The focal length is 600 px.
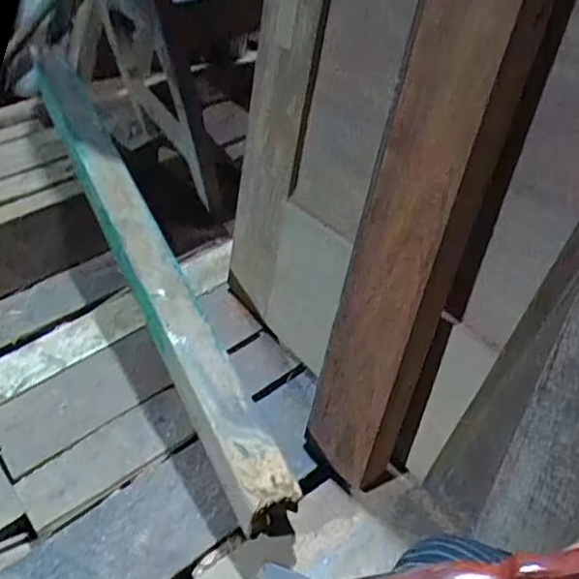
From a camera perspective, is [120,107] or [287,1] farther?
[120,107]

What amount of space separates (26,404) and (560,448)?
0.673m

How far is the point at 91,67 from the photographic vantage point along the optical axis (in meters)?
1.469

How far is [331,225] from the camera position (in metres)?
0.744

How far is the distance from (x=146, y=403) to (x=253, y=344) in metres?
0.169

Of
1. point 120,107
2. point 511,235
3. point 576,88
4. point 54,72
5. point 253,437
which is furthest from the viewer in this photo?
point 120,107

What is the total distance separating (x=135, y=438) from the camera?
2.502 ft

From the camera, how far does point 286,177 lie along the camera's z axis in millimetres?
785

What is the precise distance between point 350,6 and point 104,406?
0.610 m

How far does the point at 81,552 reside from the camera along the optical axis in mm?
651

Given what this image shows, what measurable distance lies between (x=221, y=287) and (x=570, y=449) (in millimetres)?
629

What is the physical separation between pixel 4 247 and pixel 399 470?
70.4 centimetres

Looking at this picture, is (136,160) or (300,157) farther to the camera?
(136,160)

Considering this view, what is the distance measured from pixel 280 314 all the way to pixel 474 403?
1.208 feet

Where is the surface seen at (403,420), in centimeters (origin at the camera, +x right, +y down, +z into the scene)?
(12.9, 14.9, 67.9)

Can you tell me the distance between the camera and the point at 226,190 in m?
1.039

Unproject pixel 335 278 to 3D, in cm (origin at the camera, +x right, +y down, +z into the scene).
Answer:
(5.7, -1.4, 73.9)

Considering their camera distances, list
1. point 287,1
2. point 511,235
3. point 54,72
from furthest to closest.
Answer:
point 54,72, point 287,1, point 511,235

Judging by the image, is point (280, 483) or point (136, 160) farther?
point (136, 160)

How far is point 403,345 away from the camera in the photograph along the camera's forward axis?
58.2cm

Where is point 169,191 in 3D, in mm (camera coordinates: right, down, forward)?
(-239, -196, 1192)

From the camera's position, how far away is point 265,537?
0.642m

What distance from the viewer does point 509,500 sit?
0.515 m
